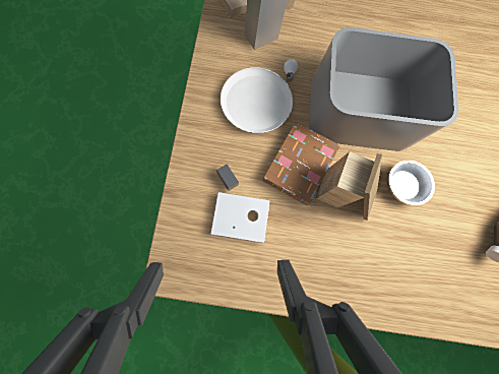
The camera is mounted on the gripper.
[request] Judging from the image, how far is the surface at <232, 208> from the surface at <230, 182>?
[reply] 0.049 m
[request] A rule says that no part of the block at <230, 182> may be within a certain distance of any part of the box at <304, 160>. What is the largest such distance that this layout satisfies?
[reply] 0.047 m
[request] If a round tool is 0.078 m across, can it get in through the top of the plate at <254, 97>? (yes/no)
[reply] yes
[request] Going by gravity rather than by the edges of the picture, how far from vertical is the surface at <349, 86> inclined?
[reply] 90 deg
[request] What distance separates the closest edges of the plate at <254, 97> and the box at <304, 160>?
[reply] 0.018 m
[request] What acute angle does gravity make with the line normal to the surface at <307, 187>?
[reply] 0 deg
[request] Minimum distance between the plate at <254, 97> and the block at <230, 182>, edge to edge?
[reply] 0.080 m
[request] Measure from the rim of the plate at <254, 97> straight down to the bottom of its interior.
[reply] 0.011 m
